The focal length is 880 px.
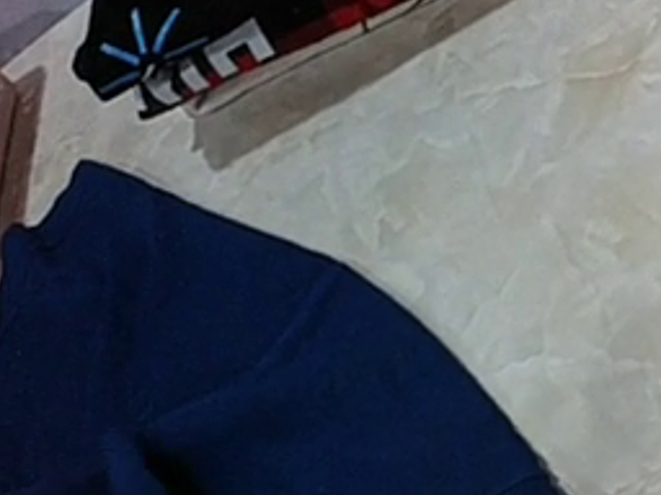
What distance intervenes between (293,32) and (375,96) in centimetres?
4.7

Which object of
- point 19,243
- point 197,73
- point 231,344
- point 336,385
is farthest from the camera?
point 19,243

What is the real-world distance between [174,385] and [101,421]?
0.042 metres

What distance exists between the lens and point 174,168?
1.424 feet

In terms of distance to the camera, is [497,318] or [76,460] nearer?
[497,318]

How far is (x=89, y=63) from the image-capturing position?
1.200ft

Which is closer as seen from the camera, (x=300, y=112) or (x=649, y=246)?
(x=649, y=246)

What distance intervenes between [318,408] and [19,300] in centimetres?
20.7

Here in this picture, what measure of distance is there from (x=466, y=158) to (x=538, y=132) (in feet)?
0.100

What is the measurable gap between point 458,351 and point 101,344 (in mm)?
175

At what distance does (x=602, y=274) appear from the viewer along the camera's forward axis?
0.933ft

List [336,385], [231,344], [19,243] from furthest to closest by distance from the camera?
[19,243], [231,344], [336,385]

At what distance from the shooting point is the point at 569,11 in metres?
0.348

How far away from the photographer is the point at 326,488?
29.7 cm

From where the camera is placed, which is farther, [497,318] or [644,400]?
[497,318]

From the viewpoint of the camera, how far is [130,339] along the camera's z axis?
0.384 meters

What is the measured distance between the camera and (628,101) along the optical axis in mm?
311

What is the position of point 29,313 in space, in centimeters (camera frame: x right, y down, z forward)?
(-15.4, 3.2, 43.4)

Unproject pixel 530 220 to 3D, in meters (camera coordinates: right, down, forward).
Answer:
(0.071, -0.010, 0.309)

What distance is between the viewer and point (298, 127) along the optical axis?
1.309ft

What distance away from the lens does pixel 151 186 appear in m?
0.422

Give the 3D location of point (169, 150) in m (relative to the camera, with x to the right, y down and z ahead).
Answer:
(-0.083, -0.049, 0.443)

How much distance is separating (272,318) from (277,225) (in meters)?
0.048
